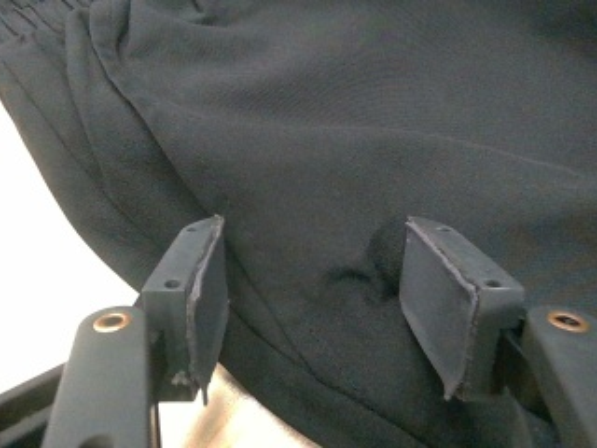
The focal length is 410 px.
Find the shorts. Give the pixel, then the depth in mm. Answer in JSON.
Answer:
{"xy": [403, 139], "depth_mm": 122}

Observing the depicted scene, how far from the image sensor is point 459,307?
0.072m

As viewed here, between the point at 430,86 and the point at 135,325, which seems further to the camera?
the point at 430,86

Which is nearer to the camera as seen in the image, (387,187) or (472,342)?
(472,342)

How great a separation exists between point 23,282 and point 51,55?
0.087m

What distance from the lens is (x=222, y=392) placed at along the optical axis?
0.090 m

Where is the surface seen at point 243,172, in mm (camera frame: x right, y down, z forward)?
(-15, -14, 109)

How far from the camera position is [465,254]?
79mm

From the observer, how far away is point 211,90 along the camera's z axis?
13.5 cm

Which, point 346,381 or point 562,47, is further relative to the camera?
point 562,47

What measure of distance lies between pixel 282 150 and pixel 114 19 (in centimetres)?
10.1

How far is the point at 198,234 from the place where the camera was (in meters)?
0.087

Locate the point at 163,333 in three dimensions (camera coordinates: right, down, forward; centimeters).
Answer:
(-2.2, 1.8, 6.6)

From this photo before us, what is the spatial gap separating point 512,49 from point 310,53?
0.078 meters

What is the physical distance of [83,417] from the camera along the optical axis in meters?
0.045

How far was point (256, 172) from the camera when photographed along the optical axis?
0.110 meters

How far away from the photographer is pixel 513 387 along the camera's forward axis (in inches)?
2.59

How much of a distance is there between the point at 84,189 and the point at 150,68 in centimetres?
5.7
